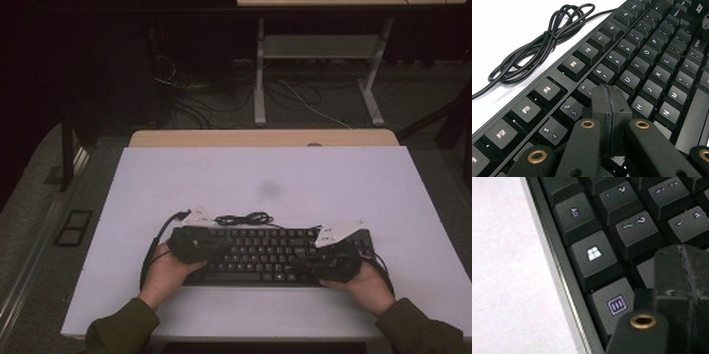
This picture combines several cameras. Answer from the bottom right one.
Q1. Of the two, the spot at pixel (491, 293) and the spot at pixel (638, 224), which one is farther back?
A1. The spot at pixel (491, 293)

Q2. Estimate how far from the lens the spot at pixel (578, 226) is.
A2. Roughly 5.3 in

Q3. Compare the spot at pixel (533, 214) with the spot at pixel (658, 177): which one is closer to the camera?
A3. The spot at pixel (658, 177)

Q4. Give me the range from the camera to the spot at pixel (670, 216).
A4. Roughly 4.9 in

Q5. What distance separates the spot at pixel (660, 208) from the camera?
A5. Roughly 4.9 in

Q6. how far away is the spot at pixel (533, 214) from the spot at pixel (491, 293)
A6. Roughly 1.8 in

